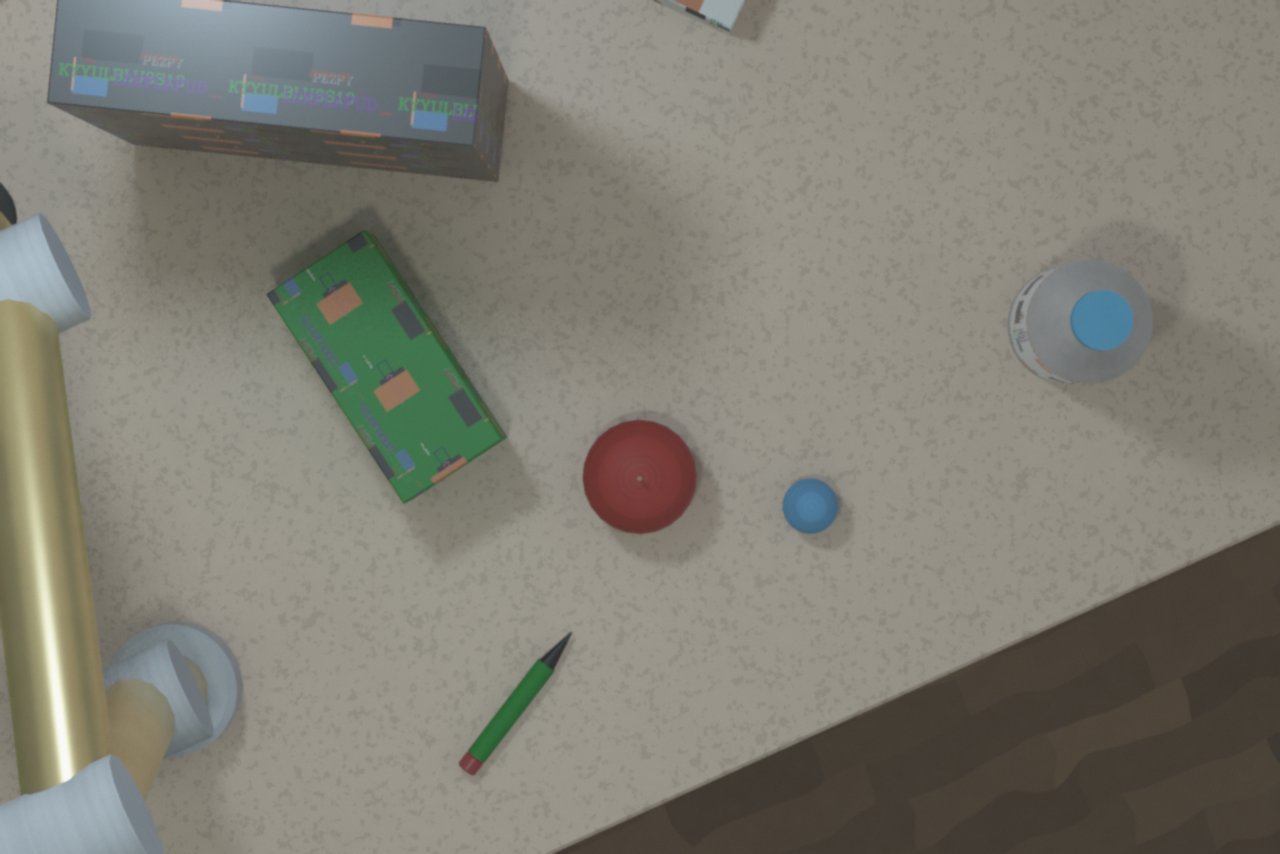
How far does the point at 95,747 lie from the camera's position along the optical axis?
1513 millimetres

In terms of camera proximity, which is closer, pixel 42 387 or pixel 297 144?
pixel 42 387

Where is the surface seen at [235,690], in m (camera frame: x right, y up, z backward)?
(-0.216, -0.140, -1.915)

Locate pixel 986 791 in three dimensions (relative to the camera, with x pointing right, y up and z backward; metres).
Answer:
(0.257, -0.270, -2.664)

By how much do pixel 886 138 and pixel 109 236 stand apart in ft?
1.390

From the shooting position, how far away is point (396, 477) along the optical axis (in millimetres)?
1871

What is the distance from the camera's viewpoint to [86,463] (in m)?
1.945

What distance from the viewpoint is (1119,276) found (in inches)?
71.86

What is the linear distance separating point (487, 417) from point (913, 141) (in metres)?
0.282

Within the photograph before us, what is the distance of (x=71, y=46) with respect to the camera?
1.657m

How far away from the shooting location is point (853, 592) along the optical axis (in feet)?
6.383

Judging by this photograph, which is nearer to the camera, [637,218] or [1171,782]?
[637,218]

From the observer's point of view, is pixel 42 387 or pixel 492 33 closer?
pixel 42 387

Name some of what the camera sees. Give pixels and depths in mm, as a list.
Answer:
- ball (810, 506): 1915 mm
- box (284, 83): 1657 mm

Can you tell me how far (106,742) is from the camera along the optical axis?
152.1 cm

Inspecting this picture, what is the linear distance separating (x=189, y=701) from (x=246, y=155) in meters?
0.326

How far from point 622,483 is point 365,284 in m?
0.170

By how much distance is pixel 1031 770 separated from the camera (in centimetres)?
266.4
